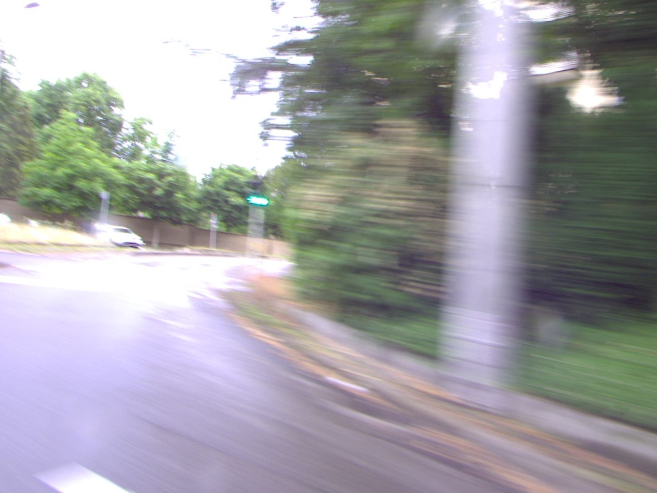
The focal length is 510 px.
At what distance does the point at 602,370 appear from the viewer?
419 cm

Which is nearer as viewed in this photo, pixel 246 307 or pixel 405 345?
pixel 405 345

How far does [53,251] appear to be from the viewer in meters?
18.9

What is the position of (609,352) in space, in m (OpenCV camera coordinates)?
(2.54, 0.93, 4.41)

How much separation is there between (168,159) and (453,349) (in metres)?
42.5

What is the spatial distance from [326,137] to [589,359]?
4467 mm

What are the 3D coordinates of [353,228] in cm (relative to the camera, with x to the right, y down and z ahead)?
(33, -21, 652)

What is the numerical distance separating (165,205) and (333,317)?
125 ft

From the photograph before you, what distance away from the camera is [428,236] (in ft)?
19.3

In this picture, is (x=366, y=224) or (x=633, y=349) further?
(x=366, y=224)

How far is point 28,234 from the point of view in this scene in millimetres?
22740

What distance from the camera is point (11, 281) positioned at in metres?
10.6

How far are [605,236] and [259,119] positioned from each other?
246 inches

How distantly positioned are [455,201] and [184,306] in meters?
6.10

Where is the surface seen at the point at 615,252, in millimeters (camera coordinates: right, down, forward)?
(2744, 55, 4670)

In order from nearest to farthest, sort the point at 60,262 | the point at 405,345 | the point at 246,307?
the point at 405,345
the point at 246,307
the point at 60,262

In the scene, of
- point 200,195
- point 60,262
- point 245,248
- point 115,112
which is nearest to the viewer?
point 60,262

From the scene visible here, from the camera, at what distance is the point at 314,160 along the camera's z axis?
7.97 metres

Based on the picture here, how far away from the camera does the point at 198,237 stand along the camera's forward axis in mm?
49935

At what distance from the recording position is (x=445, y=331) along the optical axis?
5.42 m

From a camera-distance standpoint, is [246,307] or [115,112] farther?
[115,112]

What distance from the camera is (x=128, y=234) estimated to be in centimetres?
3724

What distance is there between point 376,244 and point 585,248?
2383 millimetres
